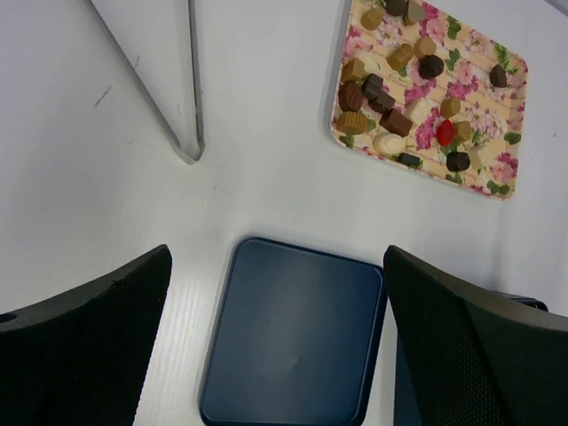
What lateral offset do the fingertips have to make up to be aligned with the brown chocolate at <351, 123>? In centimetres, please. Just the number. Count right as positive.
7.6
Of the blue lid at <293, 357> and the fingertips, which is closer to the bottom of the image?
The blue lid at <293, 357>
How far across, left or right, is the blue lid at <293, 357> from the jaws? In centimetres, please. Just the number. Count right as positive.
1.2
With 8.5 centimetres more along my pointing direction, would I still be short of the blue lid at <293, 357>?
Nope
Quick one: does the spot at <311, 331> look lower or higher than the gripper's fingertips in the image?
Lower
